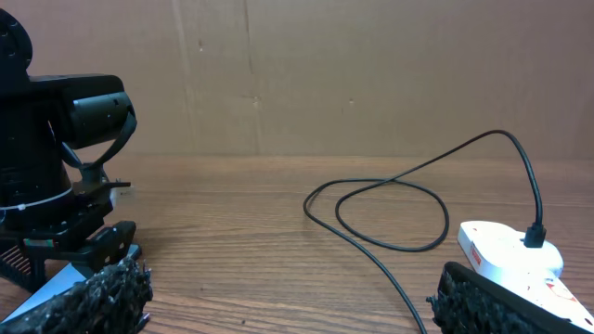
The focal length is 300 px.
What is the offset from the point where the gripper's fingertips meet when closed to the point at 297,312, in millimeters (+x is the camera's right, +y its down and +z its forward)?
(3, 109, 200)

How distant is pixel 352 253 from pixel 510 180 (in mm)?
328

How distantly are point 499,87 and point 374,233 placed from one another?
1.212 ft

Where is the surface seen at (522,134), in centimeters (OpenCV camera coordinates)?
(42.6, -5.7, 55.5)

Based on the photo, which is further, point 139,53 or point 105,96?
point 139,53

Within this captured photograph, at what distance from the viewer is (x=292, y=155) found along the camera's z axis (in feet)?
2.09

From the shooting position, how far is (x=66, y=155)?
0.938 feet

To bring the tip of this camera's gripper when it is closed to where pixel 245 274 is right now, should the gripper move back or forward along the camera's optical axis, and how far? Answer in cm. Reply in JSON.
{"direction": "forward", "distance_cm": 24.9}

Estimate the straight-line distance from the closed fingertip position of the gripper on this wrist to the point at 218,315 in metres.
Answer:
0.24

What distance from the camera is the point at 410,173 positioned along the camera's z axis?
53.8cm

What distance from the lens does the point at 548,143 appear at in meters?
0.55

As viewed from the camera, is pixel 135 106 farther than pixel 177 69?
Yes

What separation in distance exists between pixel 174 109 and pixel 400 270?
0.53m

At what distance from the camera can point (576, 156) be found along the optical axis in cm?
55.6

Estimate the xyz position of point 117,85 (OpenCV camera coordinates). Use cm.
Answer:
(-18.4, -8.3, 31.1)

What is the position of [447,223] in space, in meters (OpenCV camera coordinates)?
(0.204, 0.076, 0.399)

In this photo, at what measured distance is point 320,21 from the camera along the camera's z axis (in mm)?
527

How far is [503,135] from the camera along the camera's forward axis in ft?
1.84

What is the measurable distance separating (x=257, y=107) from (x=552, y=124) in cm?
54.8

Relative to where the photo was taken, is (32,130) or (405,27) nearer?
(32,130)

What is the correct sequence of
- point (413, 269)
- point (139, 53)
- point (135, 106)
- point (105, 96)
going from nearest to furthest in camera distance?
point (105, 96) < point (413, 269) < point (139, 53) < point (135, 106)

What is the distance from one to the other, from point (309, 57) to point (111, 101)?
1.174 ft

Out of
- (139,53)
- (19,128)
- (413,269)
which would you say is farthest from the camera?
(139,53)

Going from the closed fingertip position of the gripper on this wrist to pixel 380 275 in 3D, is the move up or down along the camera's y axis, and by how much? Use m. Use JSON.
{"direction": "down", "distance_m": 0.086}

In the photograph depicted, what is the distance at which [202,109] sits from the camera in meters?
0.62

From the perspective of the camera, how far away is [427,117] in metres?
0.57

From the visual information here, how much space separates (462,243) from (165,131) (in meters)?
0.59
